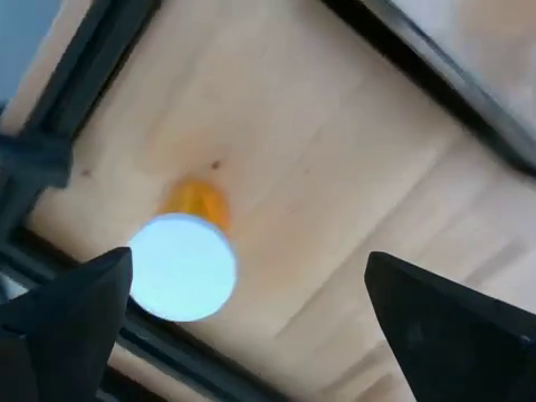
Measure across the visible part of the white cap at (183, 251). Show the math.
Physical span ≈ 4.5 cm
Opposite edges: (183, 213), (183, 321)
Span in pixels = 321 − 213 = 108 px
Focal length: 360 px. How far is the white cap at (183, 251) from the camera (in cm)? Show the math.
Depth = focal length × physical span ÷ span in pixels = 360 × 4.5 ÷ 108 = 15.0 cm
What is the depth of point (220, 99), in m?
0.18
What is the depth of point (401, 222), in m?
0.20
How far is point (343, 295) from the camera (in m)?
0.22
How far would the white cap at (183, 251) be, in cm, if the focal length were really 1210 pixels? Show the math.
Depth = focal length × physical span ÷ span in pixels = 1210 × 4.5 ÷ 108 = 50.4 cm
